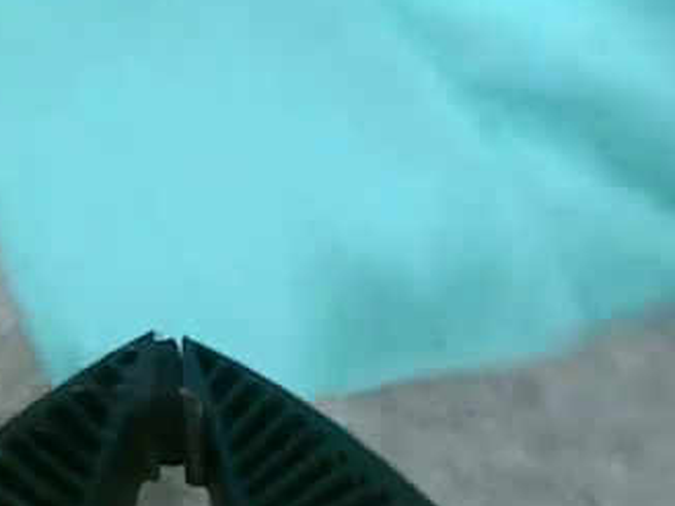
I need the actual distance from the surface at <645, 206> to the surface at <558, 404>, not the on-screen one. Measure in cm. Number only.
Answer: 5.0
How far apart, point to point, are the surface at <569, 338> and the surface at <73, 352> (cm)? Number only.
Answer: 10.9
Hey, which is nearer the camera, the surface at <558, 404> or the surface at <258, 221>?
Answer: surface at <258, 221>
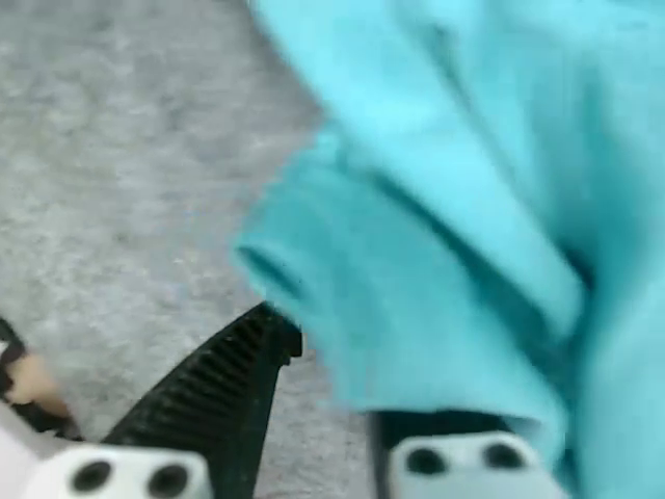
I need the actual distance from the surface at <204, 200> to the surface at <23, 16>, not the on-screen one. Measure in cm. Number only.
Answer: 5.2
How far apart, point to point, are the surface at <234, 133> and the surface at <430, 49> (cm)? Number only.
Answer: 4.4
